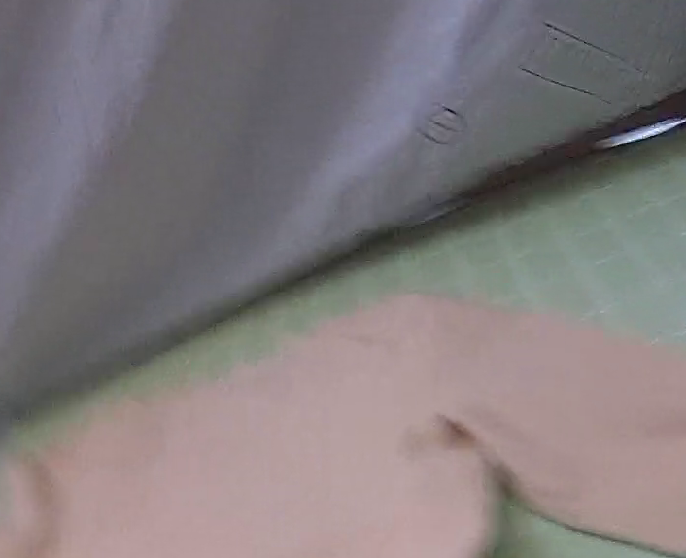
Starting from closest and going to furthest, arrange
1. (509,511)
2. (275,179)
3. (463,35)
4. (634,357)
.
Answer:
(509,511), (634,357), (463,35), (275,179)

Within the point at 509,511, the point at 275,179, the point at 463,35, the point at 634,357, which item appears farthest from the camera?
the point at 275,179

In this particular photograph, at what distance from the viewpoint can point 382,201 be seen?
57.2 cm

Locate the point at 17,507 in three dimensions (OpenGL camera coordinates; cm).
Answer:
(-29.1, -18.9, -56.4)

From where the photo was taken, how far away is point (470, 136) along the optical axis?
0.533m

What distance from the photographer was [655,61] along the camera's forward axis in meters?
0.510

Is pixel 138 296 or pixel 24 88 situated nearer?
pixel 24 88

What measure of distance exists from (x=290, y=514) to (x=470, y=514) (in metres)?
0.116

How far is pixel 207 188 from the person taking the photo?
1.904 feet

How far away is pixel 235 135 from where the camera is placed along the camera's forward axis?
1.829ft

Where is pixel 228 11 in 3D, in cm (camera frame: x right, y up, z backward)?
(-8.4, 20.0, -50.3)

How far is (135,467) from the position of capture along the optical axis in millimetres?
526

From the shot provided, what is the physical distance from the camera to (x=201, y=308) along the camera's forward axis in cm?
64.3

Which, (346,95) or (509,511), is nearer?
(509,511)

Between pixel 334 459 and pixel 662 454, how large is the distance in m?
0.199

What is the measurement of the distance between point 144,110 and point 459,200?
27.7 cm

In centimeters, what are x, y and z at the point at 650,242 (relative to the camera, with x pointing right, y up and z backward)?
(21.2, 3.2, -47.0)

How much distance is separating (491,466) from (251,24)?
0.354 m

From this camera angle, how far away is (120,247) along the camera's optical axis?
1.969 feet

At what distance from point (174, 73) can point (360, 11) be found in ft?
0.473

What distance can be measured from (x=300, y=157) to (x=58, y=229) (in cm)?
21.3

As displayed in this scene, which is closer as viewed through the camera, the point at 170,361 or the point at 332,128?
the point at 332,128

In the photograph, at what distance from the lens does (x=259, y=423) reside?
497 millimetres
